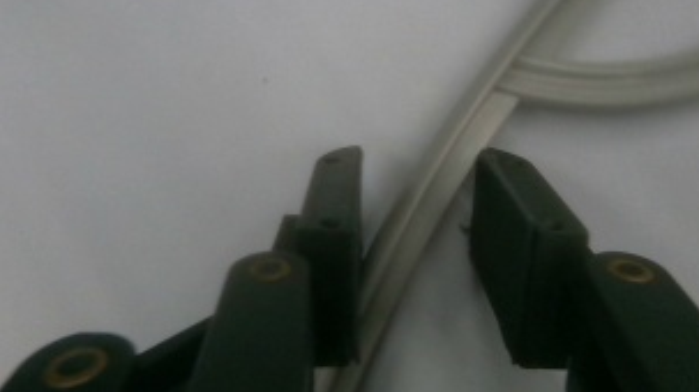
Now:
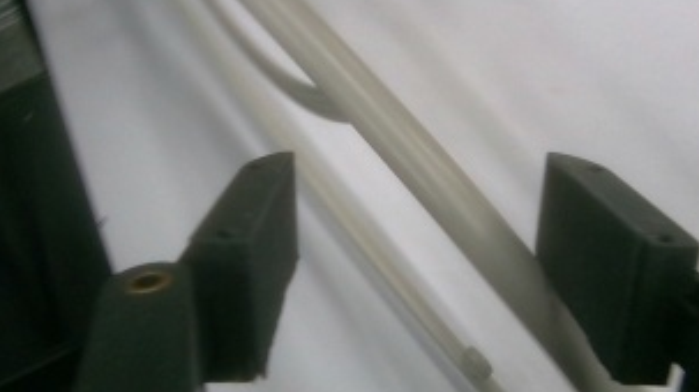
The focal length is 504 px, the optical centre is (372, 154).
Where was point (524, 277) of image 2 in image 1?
moved
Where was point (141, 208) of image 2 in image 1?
out of view
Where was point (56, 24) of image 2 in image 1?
out of view
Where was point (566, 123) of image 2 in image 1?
out of view
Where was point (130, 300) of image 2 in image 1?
on the gripper
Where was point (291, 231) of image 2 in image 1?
on the gripper
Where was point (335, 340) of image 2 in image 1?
out of view
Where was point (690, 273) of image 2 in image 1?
on the gripper
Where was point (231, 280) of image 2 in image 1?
on the gripper
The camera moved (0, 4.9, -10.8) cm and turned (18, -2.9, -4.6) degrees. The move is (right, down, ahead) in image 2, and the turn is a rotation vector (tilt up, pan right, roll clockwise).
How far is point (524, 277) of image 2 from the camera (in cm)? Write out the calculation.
In image 1: it moved, so can't triangulate
Estimated depth ≈ 10.4 cm
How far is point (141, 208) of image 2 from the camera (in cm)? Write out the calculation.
In image 1: out of view, so can't triangulate
Estimated depth ≈ 21.2 cm
